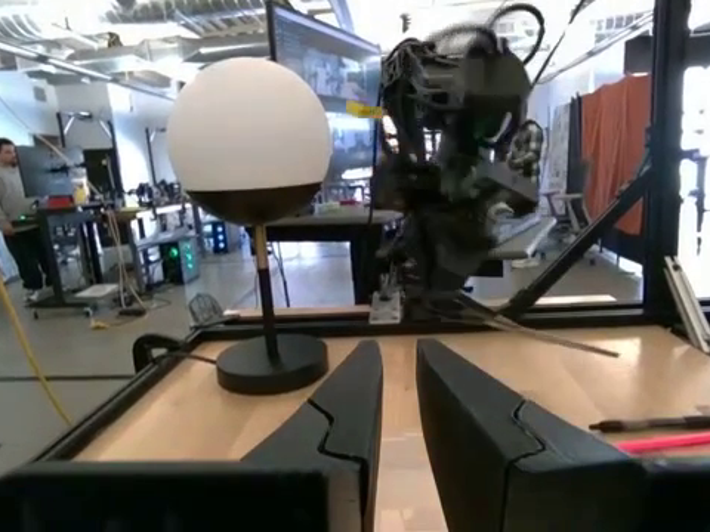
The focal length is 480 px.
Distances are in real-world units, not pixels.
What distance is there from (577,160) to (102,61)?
473.3 cm

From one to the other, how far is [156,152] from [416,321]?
16.173 feet

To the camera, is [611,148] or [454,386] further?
[611,148]

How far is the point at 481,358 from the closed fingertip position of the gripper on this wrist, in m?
0.59

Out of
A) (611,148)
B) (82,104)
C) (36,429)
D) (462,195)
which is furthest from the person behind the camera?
(82,104)

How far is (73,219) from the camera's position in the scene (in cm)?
399.0

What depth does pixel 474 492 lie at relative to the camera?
7.1cm

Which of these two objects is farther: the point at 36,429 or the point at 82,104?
the point at 82,104

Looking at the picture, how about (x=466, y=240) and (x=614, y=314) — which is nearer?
(x=466, y=240)

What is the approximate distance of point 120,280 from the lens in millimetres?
4325

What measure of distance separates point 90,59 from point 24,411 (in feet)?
12.83

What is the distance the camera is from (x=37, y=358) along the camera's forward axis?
3148 millimetres

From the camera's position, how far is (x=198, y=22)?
4739mm

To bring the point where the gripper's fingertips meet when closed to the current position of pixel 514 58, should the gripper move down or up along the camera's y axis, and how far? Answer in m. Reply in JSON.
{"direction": "up", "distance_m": 0.203}

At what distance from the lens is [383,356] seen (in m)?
0.70

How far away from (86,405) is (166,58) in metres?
3.86

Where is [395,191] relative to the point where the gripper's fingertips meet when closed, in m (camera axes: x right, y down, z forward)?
(0.028, -0.087, 0.323)

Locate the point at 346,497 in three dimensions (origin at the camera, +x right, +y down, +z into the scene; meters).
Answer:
(-0.001, 0.021, 0.044)

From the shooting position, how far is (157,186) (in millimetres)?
4816

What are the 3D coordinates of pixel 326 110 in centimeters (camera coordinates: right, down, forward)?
(-8.6, -46.4, 143.0)

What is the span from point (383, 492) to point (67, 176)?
4.52 m

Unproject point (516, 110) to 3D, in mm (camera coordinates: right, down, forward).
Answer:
(138, -133, 410)

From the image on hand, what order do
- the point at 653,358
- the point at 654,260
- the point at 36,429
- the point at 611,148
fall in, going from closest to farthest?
the point at 653,358 → the point at 654,260 → the point at 36,429 → the point at 611,148

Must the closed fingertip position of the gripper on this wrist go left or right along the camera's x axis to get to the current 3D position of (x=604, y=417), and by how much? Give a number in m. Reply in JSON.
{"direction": "right", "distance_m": 0.250}

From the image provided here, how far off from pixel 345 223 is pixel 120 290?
3.62 metres

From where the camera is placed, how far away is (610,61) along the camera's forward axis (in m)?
4.33

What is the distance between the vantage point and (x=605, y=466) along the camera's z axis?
4.1cm
